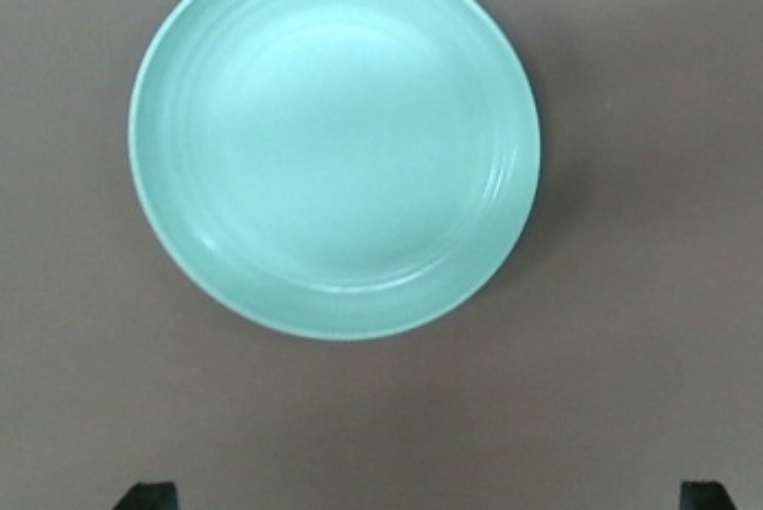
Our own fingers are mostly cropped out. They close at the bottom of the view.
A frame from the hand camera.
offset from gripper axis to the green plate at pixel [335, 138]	65mm left, 60mm up
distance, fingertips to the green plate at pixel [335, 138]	282mm
